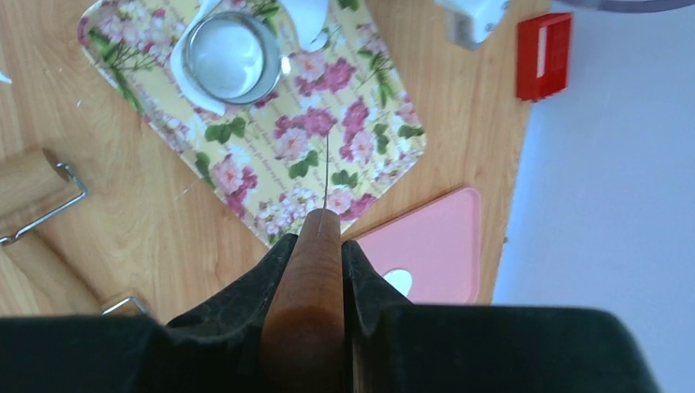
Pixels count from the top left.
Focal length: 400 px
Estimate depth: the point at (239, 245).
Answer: The camera is 39.7 cm from the point at (239, 245).
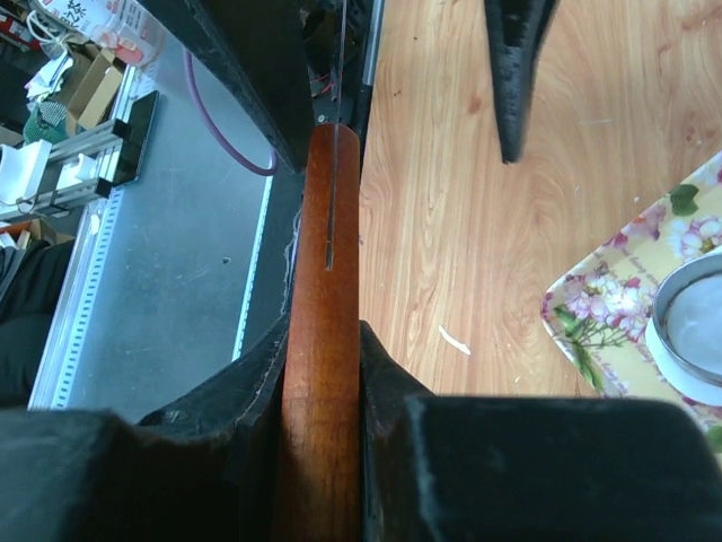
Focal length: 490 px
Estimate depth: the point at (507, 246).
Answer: The camera is 37.7 cm from the point at (507, 246).
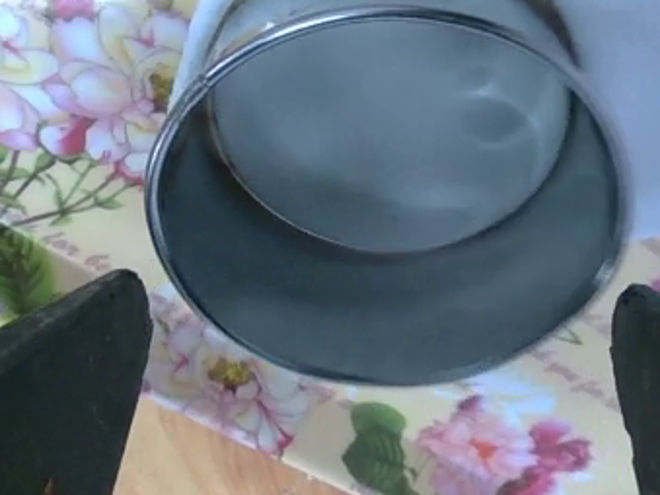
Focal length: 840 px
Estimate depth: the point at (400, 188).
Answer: The camera is 15.8 cm from the point at (400, 188).
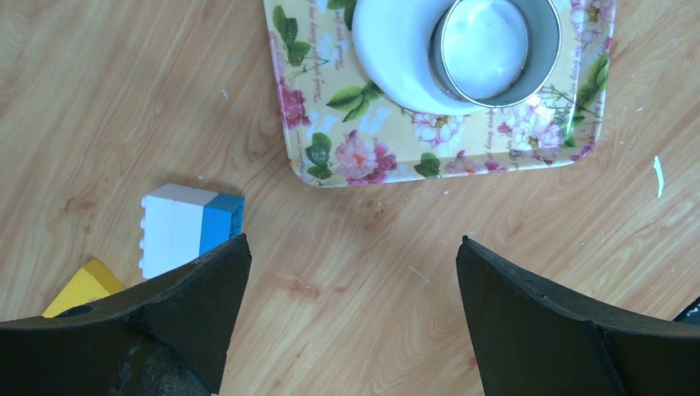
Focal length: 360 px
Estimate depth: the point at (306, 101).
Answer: The camera is 24.5 cm from the point at (306, 101).
